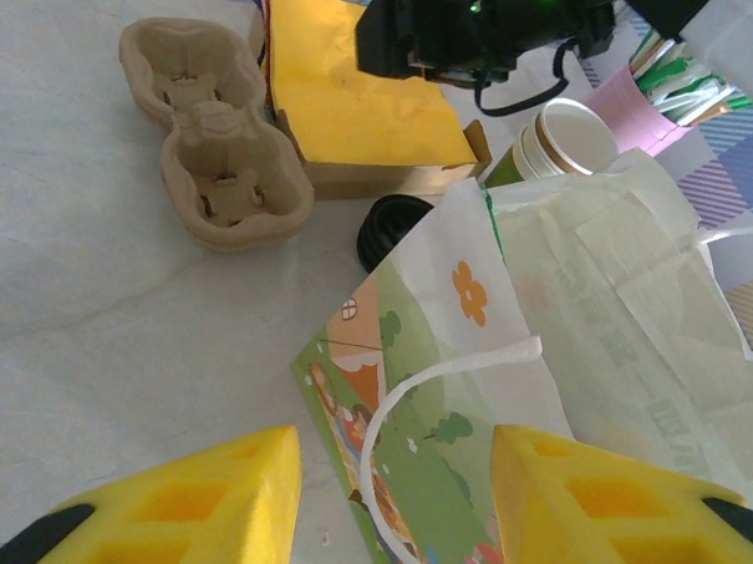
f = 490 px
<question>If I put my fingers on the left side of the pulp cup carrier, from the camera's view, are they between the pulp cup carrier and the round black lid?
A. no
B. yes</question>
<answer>A</answer>
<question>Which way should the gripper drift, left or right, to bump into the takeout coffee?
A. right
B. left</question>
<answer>A</answer>
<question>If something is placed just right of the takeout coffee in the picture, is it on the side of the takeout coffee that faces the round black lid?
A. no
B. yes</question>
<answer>A</answer>
